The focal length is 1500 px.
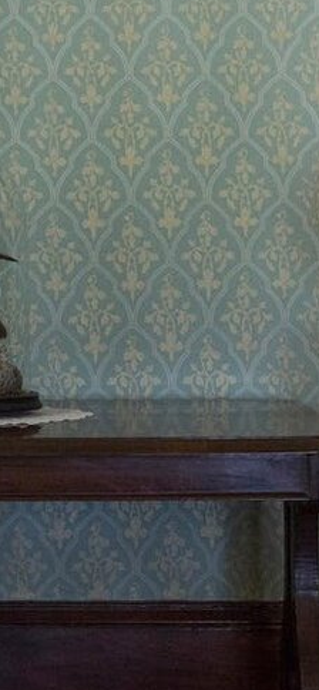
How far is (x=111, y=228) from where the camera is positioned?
3370mm

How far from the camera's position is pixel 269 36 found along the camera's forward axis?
11.0 feet

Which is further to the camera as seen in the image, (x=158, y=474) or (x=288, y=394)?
(x=288, y=394)

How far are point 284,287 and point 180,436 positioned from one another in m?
0.79

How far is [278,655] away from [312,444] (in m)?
0.88

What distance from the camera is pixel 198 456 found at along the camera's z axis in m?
2.62

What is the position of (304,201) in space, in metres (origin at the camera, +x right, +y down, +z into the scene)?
(0.32, -0.32, 3.37)

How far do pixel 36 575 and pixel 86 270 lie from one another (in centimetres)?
70

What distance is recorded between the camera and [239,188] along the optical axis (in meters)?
3.37

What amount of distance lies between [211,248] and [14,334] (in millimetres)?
519

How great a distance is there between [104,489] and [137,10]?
4.08 ft

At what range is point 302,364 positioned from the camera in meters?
3.39

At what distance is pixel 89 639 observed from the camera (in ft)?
10.9

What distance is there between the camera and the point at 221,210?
3.37 metres

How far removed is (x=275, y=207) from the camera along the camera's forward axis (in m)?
3.37

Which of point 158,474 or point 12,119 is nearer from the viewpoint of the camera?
point 158,474

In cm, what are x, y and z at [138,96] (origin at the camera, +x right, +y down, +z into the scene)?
(-5, -56, 337)

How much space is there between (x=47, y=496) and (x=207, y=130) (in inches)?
42.9

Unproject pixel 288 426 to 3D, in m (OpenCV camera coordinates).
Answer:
(0.24, 0.15, 2.83)

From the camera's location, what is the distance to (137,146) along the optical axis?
3.37 metres

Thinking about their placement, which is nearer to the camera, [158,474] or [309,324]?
[158,474]
